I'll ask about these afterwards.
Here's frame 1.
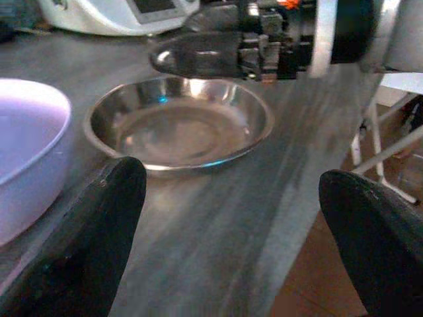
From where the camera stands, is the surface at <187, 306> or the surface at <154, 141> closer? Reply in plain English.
It looks like the surface at <187, 306> is nearer.
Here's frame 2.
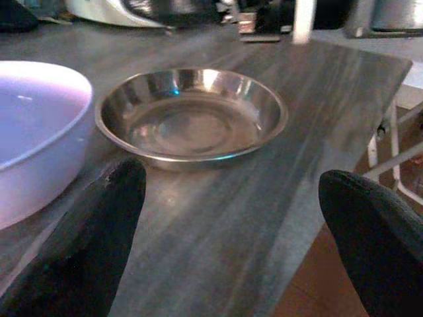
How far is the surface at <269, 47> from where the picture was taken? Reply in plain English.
The surface at <269, 47> sits about 44.4 centimeters away.
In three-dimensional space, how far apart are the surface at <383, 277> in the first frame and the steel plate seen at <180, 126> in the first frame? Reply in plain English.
That's roughly 21.4 centimeters.
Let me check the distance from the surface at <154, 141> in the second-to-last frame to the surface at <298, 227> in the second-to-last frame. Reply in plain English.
Estimated: 14.1 centimeters.
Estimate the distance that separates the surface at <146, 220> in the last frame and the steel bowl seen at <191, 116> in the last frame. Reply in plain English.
I get 12.2 centimeters.
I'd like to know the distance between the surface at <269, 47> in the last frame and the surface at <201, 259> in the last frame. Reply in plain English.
Around 39.0 centimeters, point to point.
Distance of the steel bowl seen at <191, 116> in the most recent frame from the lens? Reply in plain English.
The camera is 26.1 centimeters from the steel bowl seen at <191, 116> in the most recent frame.
